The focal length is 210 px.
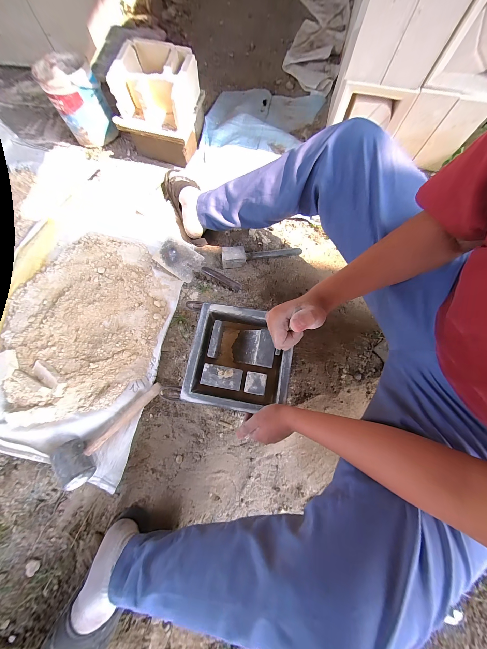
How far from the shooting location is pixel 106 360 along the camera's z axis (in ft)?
1.971

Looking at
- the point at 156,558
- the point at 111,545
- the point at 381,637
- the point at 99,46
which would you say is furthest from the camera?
the point at 99,46

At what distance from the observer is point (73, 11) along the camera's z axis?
786 mm

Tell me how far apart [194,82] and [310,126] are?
454mm

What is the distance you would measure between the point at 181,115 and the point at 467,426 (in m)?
1.028

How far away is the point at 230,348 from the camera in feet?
1.957

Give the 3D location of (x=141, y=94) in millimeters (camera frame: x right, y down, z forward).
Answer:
(-303, -686, 639)

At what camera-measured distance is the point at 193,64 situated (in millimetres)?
650

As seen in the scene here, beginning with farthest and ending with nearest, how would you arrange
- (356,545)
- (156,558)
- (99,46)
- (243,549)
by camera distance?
(99,46) > (156,558) > (243,549) > (356,545)

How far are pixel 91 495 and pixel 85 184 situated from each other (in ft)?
3.286

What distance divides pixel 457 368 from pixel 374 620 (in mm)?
296

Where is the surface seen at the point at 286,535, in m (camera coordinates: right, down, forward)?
(0.067, 0.326, 0.331)

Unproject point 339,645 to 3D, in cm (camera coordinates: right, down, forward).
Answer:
(10.3, 34.3, 23.0)

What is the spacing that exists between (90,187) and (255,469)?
43.37 inches

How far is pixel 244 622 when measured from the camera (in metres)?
0.289

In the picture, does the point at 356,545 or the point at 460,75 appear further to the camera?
the point at 460,75

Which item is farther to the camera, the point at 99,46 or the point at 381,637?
the point at 99,46

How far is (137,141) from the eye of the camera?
2.479 ft

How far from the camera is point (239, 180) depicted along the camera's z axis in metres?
0.567

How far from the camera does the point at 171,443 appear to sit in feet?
1.911

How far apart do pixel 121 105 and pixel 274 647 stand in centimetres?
124.1

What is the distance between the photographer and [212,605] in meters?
0.316

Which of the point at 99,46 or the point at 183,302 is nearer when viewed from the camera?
the point at 183,302
